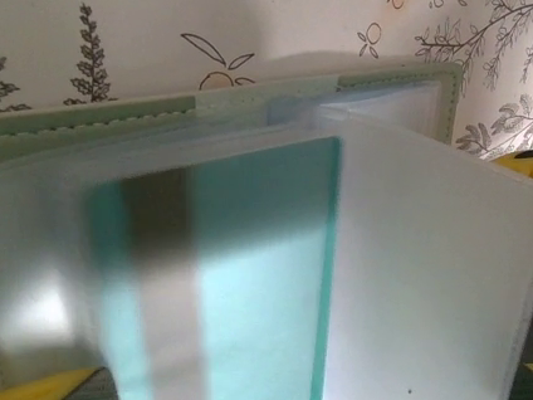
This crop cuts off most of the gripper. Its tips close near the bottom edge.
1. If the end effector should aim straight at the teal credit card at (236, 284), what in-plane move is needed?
left 0.016 meters; up 0.011 meters
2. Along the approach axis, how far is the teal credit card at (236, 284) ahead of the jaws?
around 0.019 meters
